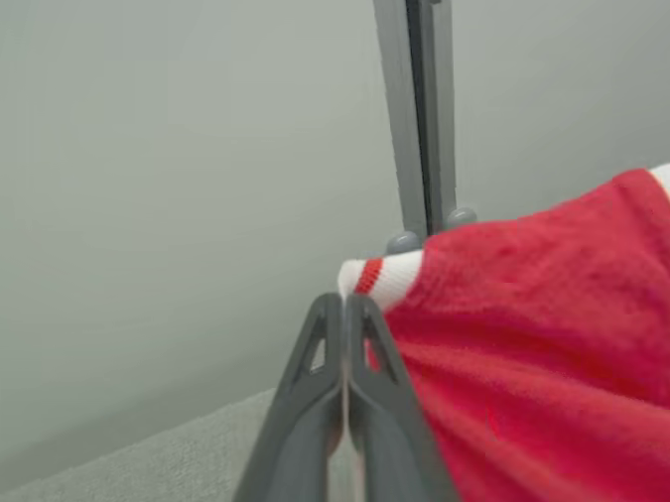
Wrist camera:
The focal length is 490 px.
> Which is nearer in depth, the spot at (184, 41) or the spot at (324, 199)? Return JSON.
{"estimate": "spot at (184, 41)"}
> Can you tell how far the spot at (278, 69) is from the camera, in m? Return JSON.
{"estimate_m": 0.417}
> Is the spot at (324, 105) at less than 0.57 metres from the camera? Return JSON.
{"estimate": true}
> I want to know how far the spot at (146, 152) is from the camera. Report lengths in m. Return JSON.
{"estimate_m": 0.429}
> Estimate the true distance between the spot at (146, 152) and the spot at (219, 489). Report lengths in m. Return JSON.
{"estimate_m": 0.298}
